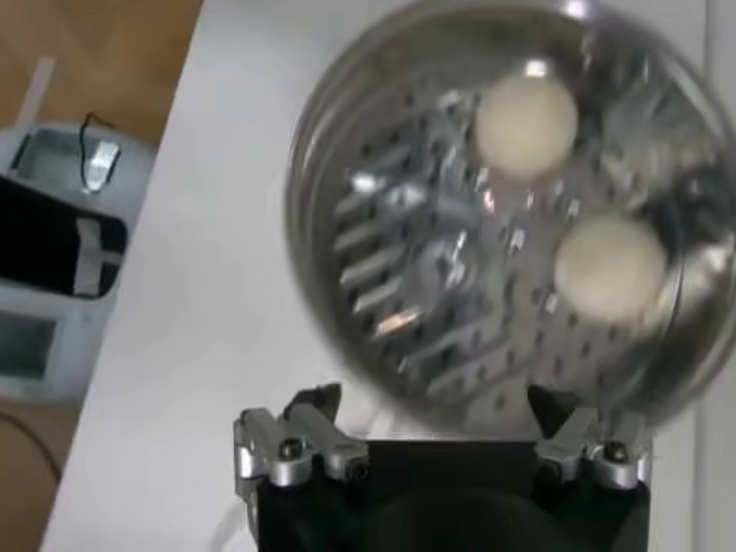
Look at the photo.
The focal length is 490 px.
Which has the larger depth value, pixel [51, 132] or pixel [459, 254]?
Pixel [51, 132].
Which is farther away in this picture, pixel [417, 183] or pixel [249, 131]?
Pixel [249, 131].
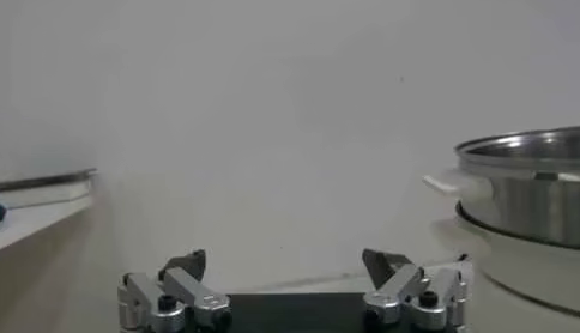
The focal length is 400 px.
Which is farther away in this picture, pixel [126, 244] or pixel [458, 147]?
Pixel [126, 244].
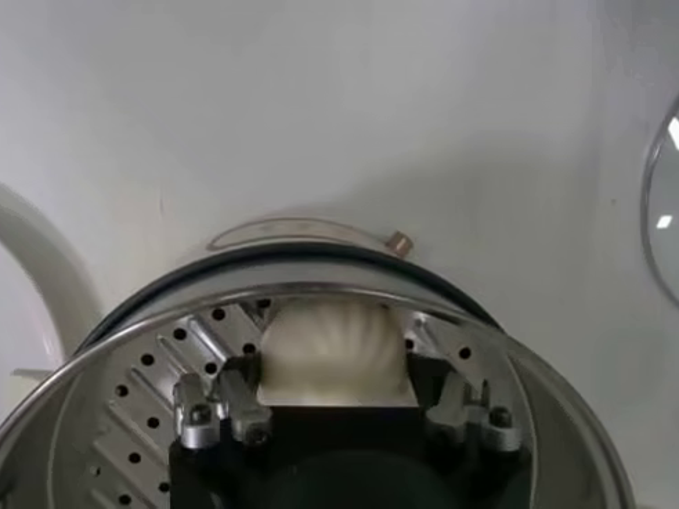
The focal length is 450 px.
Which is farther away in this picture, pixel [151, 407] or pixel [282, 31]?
Pixel [282, 31].
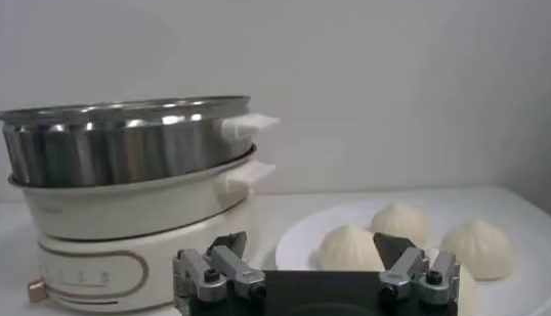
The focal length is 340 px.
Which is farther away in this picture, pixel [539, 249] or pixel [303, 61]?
Pixel [303, 61].
